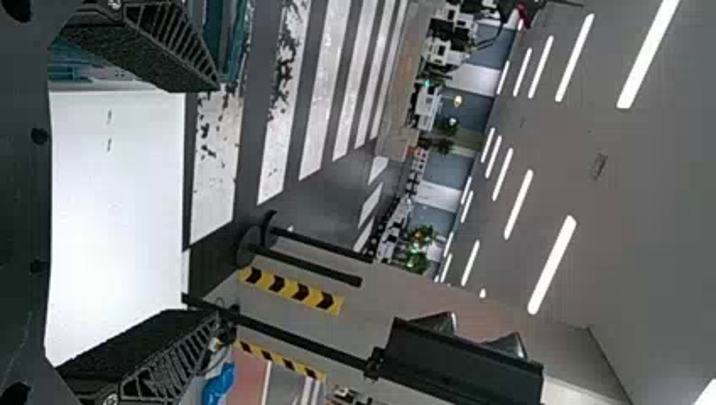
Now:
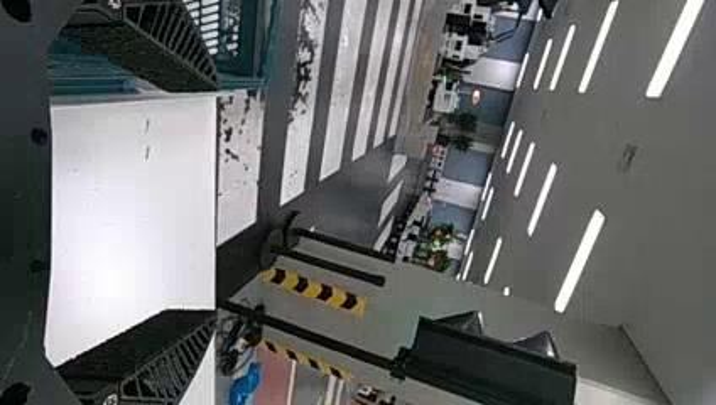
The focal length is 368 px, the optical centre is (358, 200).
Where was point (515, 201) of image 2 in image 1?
[493, 205]
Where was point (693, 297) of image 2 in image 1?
[654, 300]
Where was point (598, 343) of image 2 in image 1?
[567, 344]
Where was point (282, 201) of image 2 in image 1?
[260, 200]
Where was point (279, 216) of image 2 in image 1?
[256, 215]
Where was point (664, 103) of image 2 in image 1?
[634, 115]
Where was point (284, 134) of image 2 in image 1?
[263, 132]
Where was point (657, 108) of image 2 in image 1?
[628, 119]
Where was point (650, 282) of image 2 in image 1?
[617, 286]
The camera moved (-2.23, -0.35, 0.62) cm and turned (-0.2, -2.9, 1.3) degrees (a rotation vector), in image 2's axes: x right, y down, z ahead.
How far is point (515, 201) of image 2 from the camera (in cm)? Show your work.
Same point in image 1: (493, 205)
Lens distortion: small
With the camera's turn undone = (493, 205) rotated by (0.2, 2.9, -1.3) degrees = (515, 200)
Shift in y = 200 − 201 = -1 px, too small to triangulate
Estimated depth ≈ 813.4 cm
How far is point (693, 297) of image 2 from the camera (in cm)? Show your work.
Same point in image 1: (654, 300)
Lens distortion: small
With the camera's turn undone = (654, 300) rotated by (0.2, 2.9, -1.3) degrees = (688, 296)
Shift in x = 688 − 693 = -5 px, too small to triangulate
Estimated depth ≈ 220.2 cm
